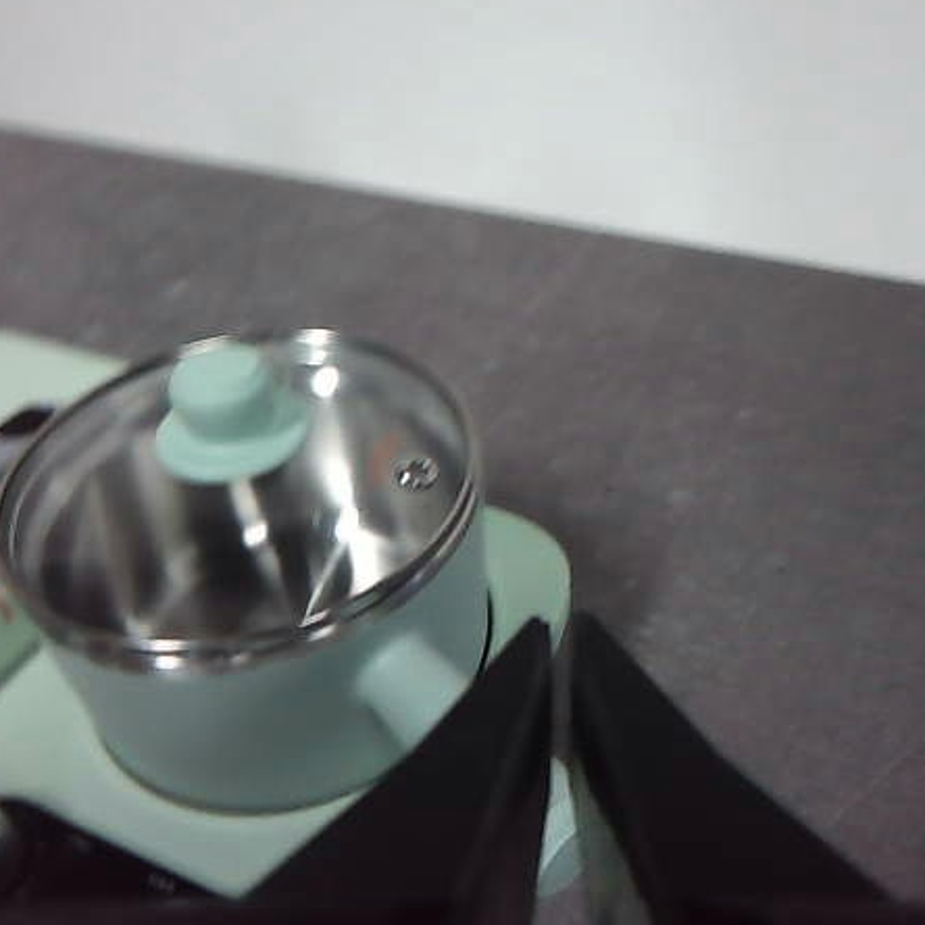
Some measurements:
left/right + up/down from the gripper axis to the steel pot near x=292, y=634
left: 7.6 cm; down: 8.2 cm
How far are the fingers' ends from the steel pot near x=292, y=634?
16.8 cm
